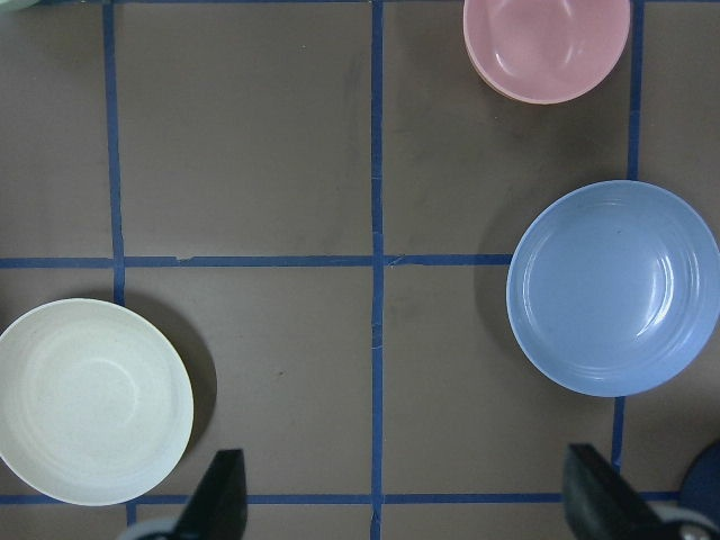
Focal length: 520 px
Tell me the distance from the viewpoint to the point at column 65, row 388. Roughly is fine. Answer: about 51 centimetres
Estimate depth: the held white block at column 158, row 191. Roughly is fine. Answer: I don't see any held white block in this image.
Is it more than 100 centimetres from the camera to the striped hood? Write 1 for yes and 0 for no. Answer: I can't answer that: there isn't a striped hood in the photo.
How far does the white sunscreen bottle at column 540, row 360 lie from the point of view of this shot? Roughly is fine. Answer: This image doesn't seem to have a white sunscreen bottle in it.
Give a pixel on a blue plate, and its distance along the optical axis in centimetres. Answer: column 613, row 288, 50 centimetres
